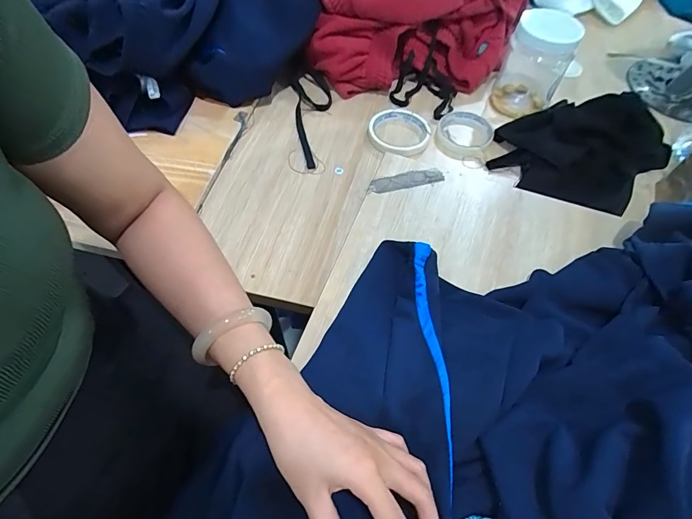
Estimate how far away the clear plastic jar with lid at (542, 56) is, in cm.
61.9
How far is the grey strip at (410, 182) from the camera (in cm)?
51.4
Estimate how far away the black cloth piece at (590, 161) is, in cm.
57.9
